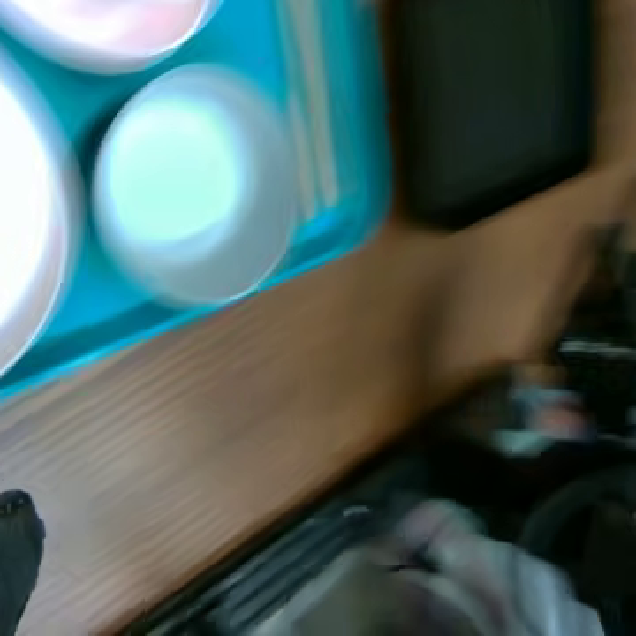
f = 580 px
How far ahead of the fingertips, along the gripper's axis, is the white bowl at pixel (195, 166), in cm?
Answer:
25.7 cm from the fingertips.
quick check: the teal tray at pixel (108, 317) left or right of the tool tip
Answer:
The teal tray at pixel (108, 317)? left.
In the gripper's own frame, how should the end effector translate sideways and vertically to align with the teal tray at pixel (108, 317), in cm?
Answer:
Aligning the claw with the teal tray at pixel (108, 317) in the gripper's own frame takes 11.4 cm to the left and 6.5 cm down.
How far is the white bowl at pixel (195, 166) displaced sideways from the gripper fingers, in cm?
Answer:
Roughly 6.8 cm to the left for the white bowl at pixel (195, 166).
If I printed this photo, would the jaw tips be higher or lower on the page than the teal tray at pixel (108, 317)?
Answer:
In the photo, the jaw tips appear lower than the teal tray at pixel (108, 317).
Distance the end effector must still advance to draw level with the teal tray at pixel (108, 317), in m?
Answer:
About 0.213 m along the axis.
